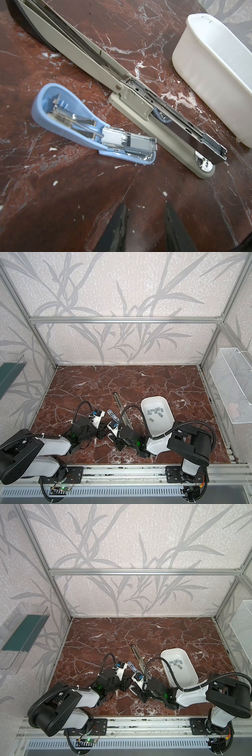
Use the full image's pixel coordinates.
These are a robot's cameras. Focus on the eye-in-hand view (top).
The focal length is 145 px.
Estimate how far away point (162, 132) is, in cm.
16.7
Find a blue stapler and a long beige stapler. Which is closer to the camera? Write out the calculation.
Blue stapler: at (94, 131), depth ≈ 12.0 cm
Long beige stapler: at (140, 100), depth ≈ 15.1 cm
Comparison: 12.0 < 15.1
Closer to the camera: blue stapler
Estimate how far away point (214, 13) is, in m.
0.618
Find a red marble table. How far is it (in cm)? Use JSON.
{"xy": [40, 201], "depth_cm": 10.1}
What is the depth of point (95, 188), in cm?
12.0
